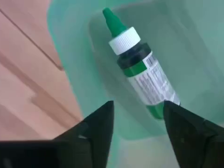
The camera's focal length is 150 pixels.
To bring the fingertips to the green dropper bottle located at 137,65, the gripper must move 0.2 centimetres to the left, 2.6 centimetres up and 2.6 centimetres forward.
